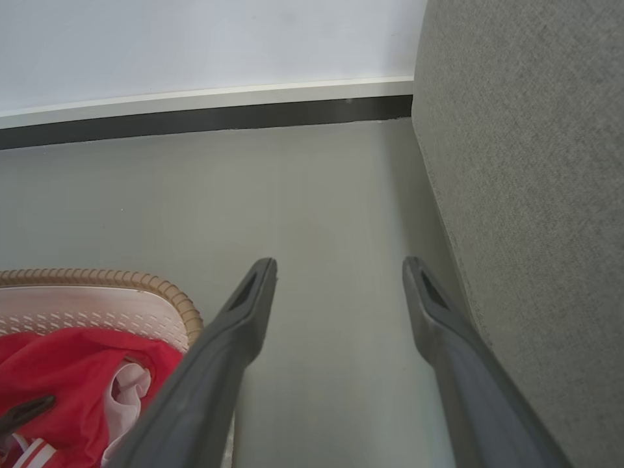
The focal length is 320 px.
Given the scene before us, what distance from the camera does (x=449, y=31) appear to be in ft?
0.774

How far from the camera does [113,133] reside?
559mm

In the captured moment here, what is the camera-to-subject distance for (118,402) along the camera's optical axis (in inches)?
10.88

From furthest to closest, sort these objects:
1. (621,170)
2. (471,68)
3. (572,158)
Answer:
(471,68) → (572,158) → (621,170)

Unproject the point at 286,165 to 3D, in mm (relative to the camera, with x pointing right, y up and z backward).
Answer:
(-37, 104, -496)

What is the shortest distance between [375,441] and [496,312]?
18.5 cm

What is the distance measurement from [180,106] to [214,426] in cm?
54.5

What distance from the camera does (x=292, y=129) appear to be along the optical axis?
1.779 feet

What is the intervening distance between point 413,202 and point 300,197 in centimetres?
15.9

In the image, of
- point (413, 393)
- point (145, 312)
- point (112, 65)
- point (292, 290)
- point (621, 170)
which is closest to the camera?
point (621, 170)

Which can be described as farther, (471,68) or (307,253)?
(307,253)

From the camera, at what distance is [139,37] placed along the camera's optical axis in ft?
1.490

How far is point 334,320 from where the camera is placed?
0.348 m

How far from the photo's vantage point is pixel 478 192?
19.5cm

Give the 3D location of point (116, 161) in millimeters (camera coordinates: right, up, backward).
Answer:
(-305, 112, -532)

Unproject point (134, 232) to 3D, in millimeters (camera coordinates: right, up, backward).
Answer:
(-236, 1, -447)

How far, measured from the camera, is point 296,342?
340 mm

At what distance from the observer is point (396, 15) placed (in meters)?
0.418

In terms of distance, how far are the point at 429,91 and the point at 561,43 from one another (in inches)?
6.32

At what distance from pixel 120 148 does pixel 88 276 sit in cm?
39.3

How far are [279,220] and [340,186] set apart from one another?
10.3cm

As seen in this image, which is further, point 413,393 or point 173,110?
point 173,110

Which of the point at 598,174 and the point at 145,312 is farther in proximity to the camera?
the point at 145,312
